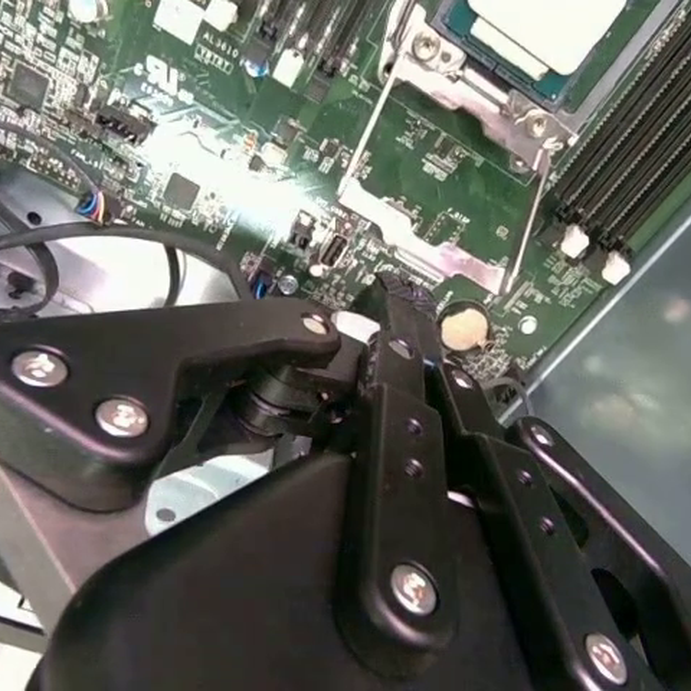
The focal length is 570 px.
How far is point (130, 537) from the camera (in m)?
0.066
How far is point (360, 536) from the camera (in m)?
0.068
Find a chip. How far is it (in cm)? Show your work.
Position in the image: (28, 87)
Edges: (10, 80), (45, 93)
Apparent size = √((45 - 10)² + (93 - 80)²) = 37 px
Real size ≈ 1.2 cm
Distance from the camera = focal length · real size / apparent size = 570 · 1.2 / 37 = 18.5 cm
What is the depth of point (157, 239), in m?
0.211
